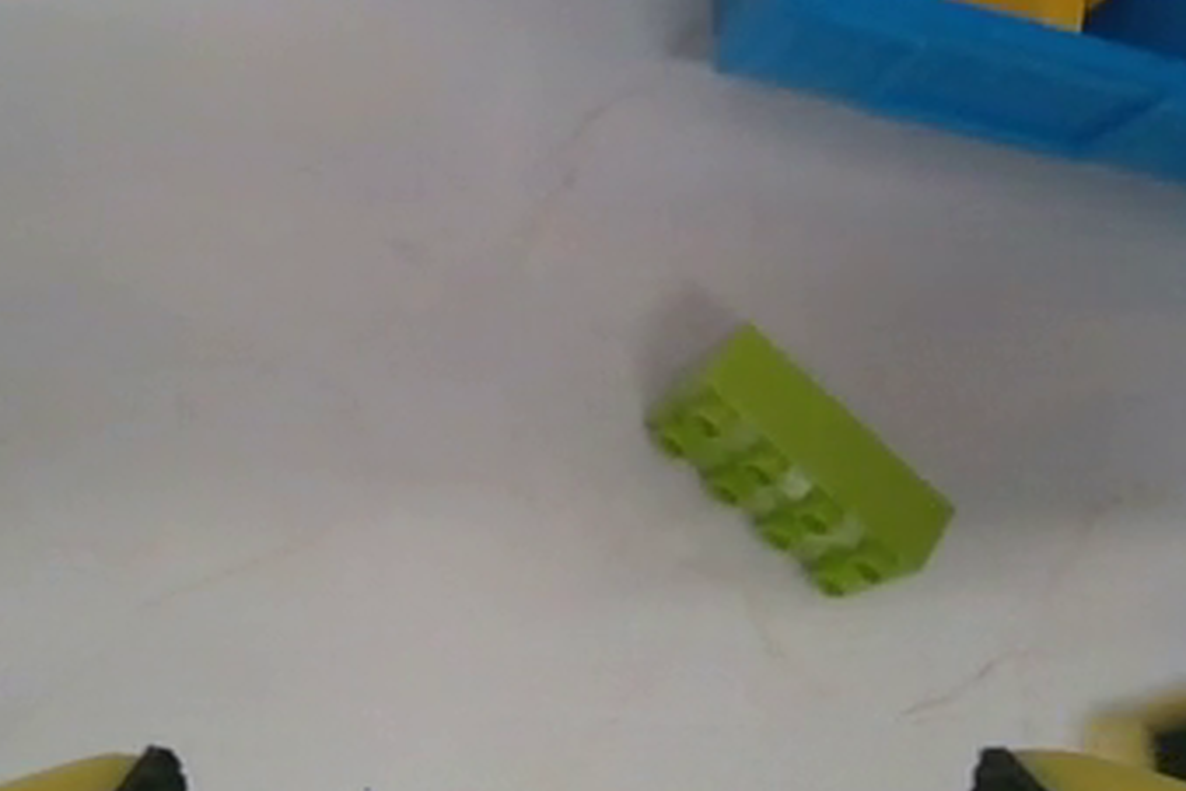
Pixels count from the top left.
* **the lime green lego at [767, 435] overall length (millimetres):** 65
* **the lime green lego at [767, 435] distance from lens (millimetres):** 297
